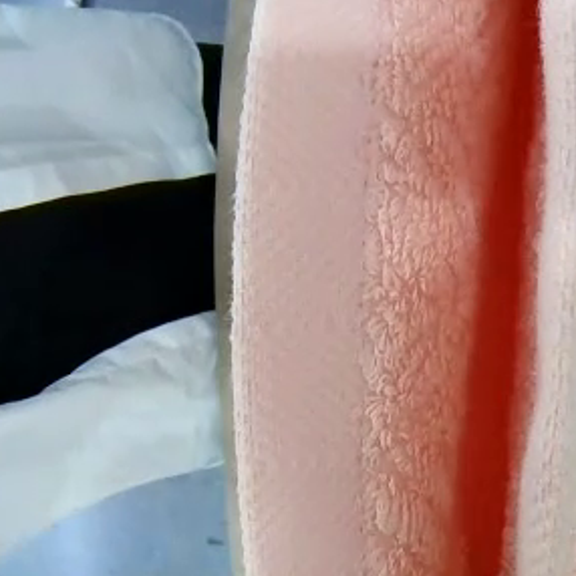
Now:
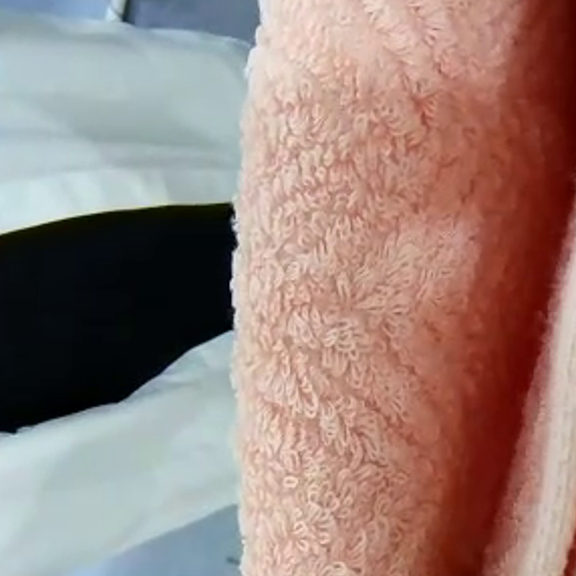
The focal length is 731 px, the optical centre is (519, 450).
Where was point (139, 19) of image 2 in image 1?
[98, 4]
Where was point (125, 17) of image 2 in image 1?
[83, 3]
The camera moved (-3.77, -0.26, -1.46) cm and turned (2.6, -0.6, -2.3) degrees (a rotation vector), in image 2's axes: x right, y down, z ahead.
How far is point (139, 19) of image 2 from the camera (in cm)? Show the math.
Same point in image 1: (98, 4)
Lens distortion: too large to triangulate
Depth by eye ≈ 153.9 cm
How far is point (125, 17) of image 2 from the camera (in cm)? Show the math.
Same point in image 1: (83, 3)
Lens distortion: too large to triangulate
Depth by eye ≈ 154.7 cm
